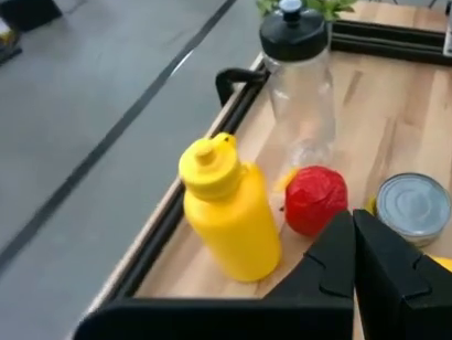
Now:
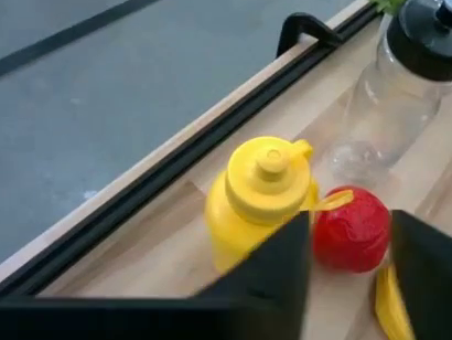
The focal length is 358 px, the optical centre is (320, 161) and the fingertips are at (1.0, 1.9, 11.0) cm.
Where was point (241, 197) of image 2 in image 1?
[193, 181]
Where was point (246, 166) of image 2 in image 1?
[190, 161]
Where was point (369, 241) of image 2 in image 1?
[327, 197]
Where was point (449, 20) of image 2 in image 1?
[293, 17]
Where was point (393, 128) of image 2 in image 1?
[312, 111]
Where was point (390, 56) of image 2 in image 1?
[273, 61]
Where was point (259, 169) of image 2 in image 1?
[197, 158]
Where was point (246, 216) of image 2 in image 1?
[206, 196]
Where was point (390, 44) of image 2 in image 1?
[267, 53]
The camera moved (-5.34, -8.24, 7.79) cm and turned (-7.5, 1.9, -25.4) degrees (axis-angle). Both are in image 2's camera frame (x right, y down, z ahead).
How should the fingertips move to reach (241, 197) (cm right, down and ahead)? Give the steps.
Match in image 1: (193, 181)
Lens distortion: small
With the camera's turn undone = (193, 181) rotated by (7.5, -1.9, 25.4) degrees = (192, 75)
Disparity in y = 75 − 197 = -122 px
Pixels from centre = 75 − 161 = -86 px
Depth = (focal length × move down − pixels from centre × move ahead) ÷ disparity = (358 × (-8.24) − (-86) × 7.79) ÷ (-122) = (-2949.92 − (-669.94)) ÷ (-122) = -2279.98 ÷ (-122) = 18.7 cm
Right of the camera = (x − centre x) × depth ÷ focal length = (241 − 320) × 18.7 ÷ 358 = -4.1 cm
Down from the camera = (y − centre y) × depth ÷ focal length = (197 − 161) × 18.7 ÷ 358 = 1.9 cm
From the fingertips = (right, down, depth) − fingertips = (-4.1, 1.9, 18.7) − (1.0, 1.9, 11.0) = (-5.1, 0.0, 7.7) cm
Would closing now pinch that exact spot? no
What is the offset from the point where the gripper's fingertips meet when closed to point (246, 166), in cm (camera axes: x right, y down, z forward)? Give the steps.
Match in image 1: (190, 161)
Lens distortion: small
With the camera's turn undone = (190, 161) rotated by (7.5, -1.9, 25.4) degrees = (198, 55)
Disparity in y = 55 − 166 = -111 px
Pixels from centre = 55 − 161 = -106 px
Depth = (focal length × move down − pixels from centre × move ahead) ÷ disparity = (358 × (-8.24) − (-106) × 7.79) ÷ (-111) = (-2949.92 − (-825.74)) ÷ (-111) = -2124.18 ÷ (-111) = 19.1 cm
Right of the camera = (x − centre x) × depth ÷ focal length = (246 − 320) × 19.1 ÷ 358 = -3.9 cm
Down from the camera = (y − centre y) × depth ÷ focal length = (166 − 161) × 19.1 ÷ 358 = 0.3 cm
From the fingertips = (right, down, depth) − fingertips = (-3.9, 0.3, 19.1) − (1.0, 1.9, 11.0) = (-4.9, -1.6, 8.1) cm
Would closing now pinch that exact spot? no
